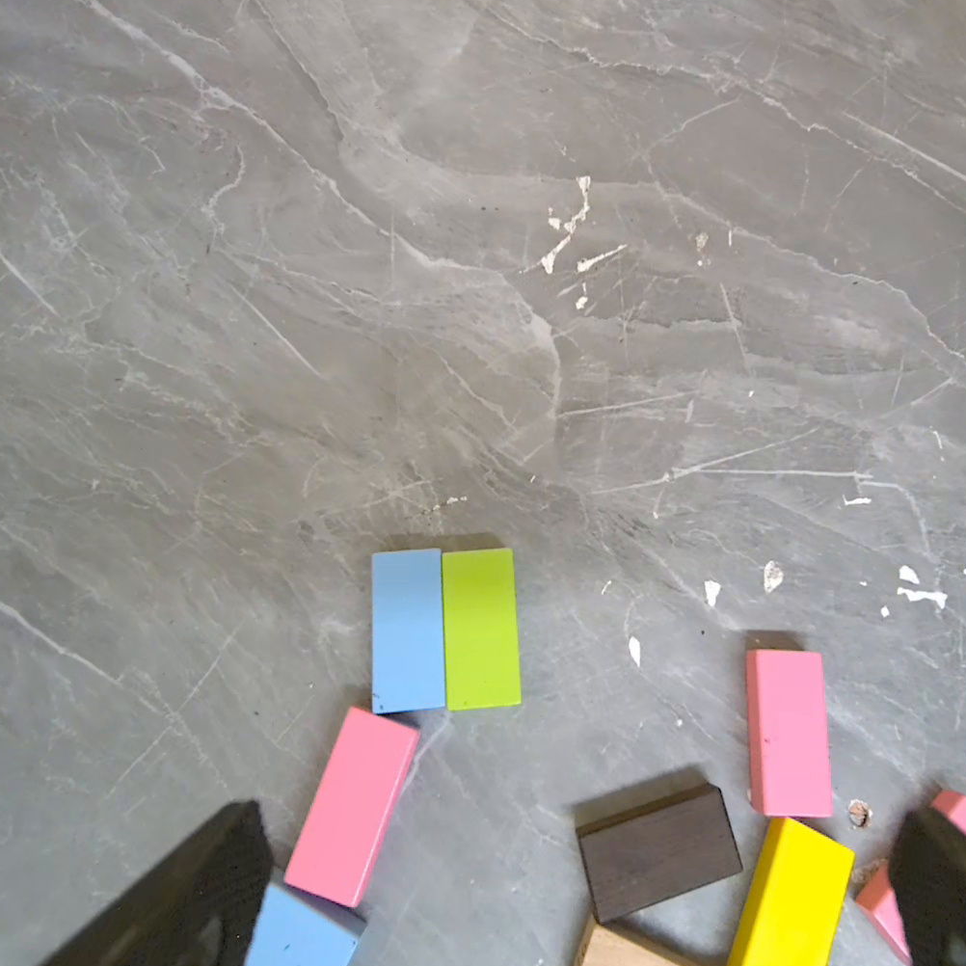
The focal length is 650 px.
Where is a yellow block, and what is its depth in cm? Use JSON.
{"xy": [778, 954], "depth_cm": 24.4}
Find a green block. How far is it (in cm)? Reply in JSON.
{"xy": [476, 573], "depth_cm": 27.3}
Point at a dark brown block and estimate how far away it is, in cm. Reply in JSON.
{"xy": [656, 849], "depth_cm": 25.1}
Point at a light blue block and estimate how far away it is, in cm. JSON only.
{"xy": [405, 573], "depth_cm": 27.0}
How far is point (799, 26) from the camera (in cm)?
40.0
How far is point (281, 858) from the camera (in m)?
0.251
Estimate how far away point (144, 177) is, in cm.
32.8
